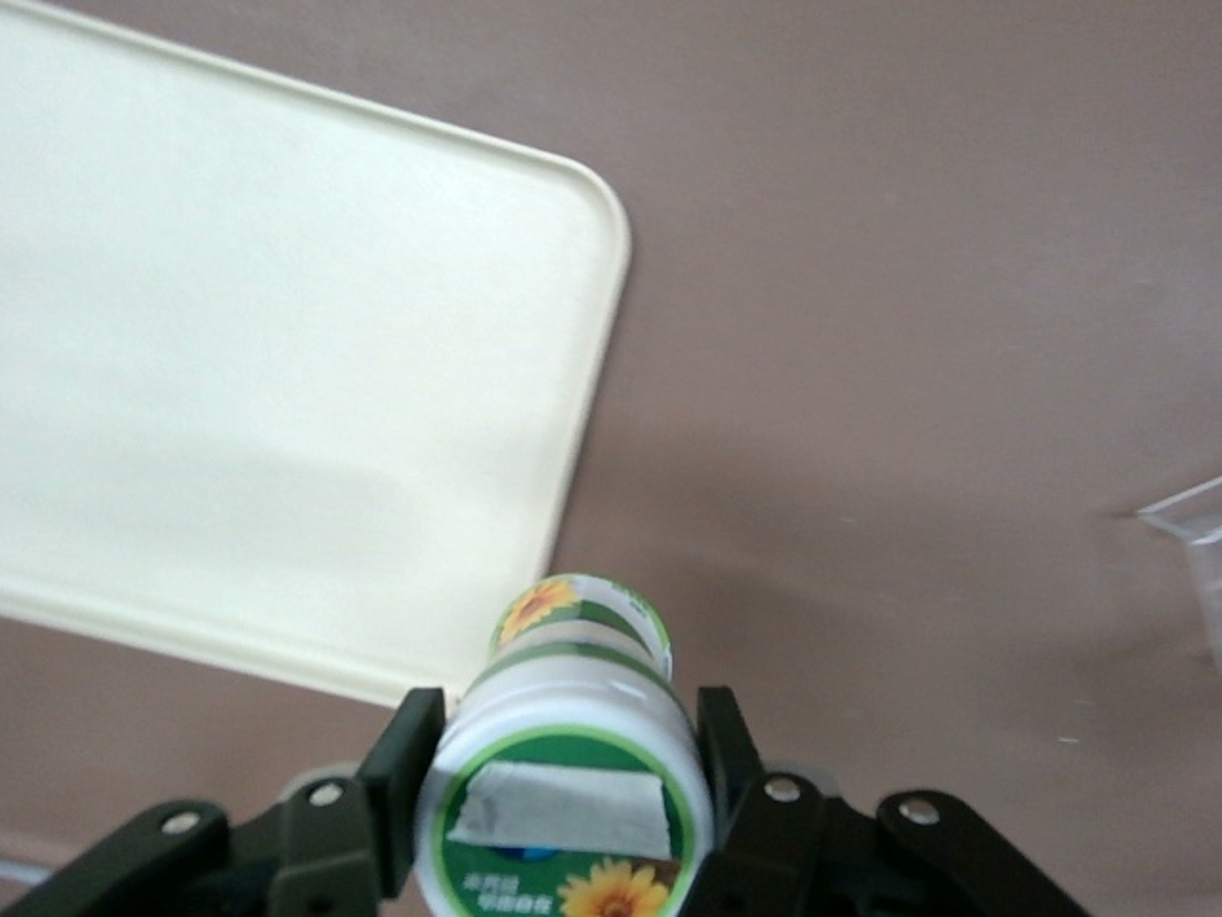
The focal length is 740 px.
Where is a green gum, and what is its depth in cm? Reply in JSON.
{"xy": [568, 767], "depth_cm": 12.3}
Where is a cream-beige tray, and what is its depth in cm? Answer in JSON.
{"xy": [268, 383], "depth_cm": 33.3}
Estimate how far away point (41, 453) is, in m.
0.339
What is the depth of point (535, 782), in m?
0.123
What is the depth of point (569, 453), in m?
0.339
